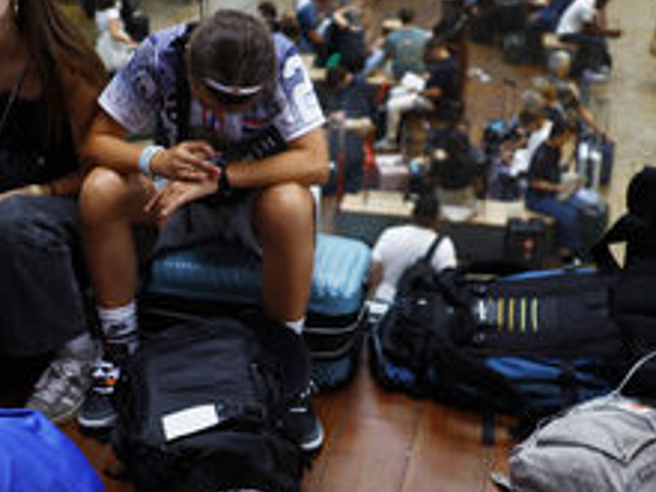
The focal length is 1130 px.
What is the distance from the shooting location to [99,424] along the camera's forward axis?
9.66ft

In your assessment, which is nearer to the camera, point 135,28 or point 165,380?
point 165,380

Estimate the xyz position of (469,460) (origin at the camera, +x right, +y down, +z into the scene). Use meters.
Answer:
(0.36, 0.55, 2.90)

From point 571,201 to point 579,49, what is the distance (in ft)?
1.77

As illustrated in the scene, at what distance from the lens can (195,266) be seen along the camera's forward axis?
3097 millimetres

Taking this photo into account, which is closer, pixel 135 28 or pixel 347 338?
pixel 347 338

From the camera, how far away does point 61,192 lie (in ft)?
10.0

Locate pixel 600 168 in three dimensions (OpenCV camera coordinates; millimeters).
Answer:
(932, -263, 3869)

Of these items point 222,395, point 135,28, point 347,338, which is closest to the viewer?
point 222,395

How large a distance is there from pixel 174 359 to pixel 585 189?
5.96ft

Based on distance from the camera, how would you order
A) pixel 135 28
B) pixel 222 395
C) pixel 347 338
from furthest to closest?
pixel 135 28 > pixel 347 338 > pixel 222 395

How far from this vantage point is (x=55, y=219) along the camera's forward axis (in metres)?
2.92

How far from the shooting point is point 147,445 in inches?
98.9

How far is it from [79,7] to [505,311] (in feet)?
5.43

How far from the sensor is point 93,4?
3.75m

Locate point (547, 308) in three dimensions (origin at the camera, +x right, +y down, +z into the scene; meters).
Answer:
(0.59, 0.17, 3.06)

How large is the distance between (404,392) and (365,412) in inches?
5.6

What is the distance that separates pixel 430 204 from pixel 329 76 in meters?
0.56

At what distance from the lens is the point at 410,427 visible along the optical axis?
303 cm

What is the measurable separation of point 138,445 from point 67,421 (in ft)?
1.77

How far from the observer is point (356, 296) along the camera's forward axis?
3061 mm

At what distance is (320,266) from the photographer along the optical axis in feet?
10.2
